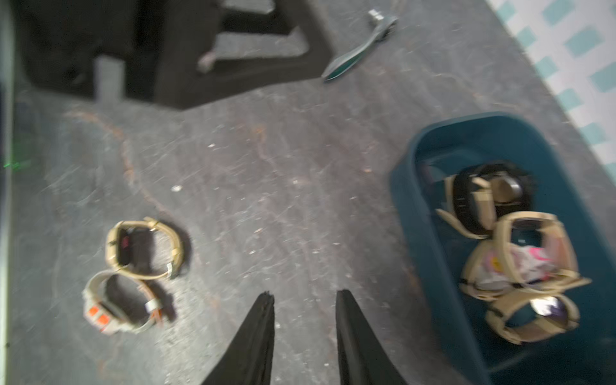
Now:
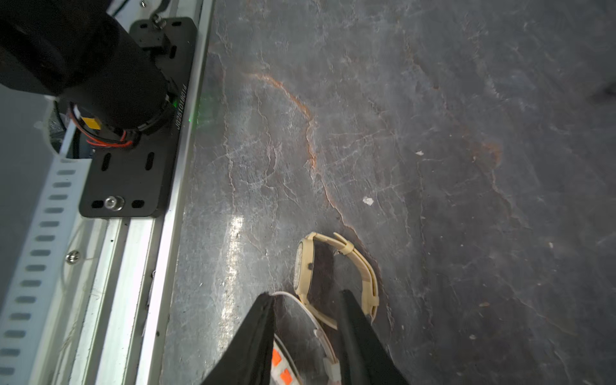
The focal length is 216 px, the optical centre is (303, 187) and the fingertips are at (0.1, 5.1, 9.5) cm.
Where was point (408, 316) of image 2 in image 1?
[211, 254]
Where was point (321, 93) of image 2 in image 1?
[132, 117]
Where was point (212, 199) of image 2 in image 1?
[41, 225]
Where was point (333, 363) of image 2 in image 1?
[149, 300]
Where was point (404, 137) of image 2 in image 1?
[199, 137]
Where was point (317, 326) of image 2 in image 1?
[139, 283]
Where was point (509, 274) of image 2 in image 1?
[272, 207]
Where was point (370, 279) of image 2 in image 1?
[170, 240]
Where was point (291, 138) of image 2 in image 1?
[109, 158]
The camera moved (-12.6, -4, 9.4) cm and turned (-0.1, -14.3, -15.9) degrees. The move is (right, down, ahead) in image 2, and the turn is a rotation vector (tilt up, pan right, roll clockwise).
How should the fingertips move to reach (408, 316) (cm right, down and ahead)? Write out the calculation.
Match in image 1: (211, 254)
Lens distortion: small
Corrected for the turn = (211, 254) rotated by (0.1, 14.3, 15.9) degrees = (256, 230)
Disparity in x = 256 − 408 = -152 px
Pixels from centre = 256 − 303 = -47 px
Depth = (focal length × move right − pixels from centre × move ahead) ÷ disparity = (216 × (-12.6) − (-47) × 9.4) ÷ (-152) = (-2721.6 − (-441.8)) ÷ (-152) = -2279.8 ÷ (-152) = 15.0 cm
Right of the camera ≈ 7.3 cm
Down from the camera ≈ 8.4 cm
From the fingertips = (right, down, depth) − fingertips = (7.3, 8.4, 15.0) − (0.1, 5.1, 9.5) = (7.2, 3.3, 5.5) cm
Between the fingers? no
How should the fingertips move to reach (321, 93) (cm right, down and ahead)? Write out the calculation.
Match in image 1: (132, 117)
Lens distortion: small
Corrected for the turn = (132, 117) rotated by (0.1, 14.3, 15.9) degrees = (227, 94)
Disparity in x = 227 − 321 = -94 px
Pixels from centre = 227 − 303 = -76 px
Depth = (focal length × move right − pixels from centre × move ahead) ÷ disparity = (216 × (-12.6) − (-76) × 9.4) ÷ (-94) = (-2721.6 − (-714.4)) ÷ (-94) = -2007.2 ÷ (-94) = 21.4 cm
Right of the camera ≈ 1.8 cm
Down from the camera ≈ -8.7 cm
From the fingertips = (right, down, depth) − fingertips = (1.8, -8.7, 21.4) − (0.1, 5.1, 9.5) = (1.7, -13.8, 11.9) cm
Between the fingers? no
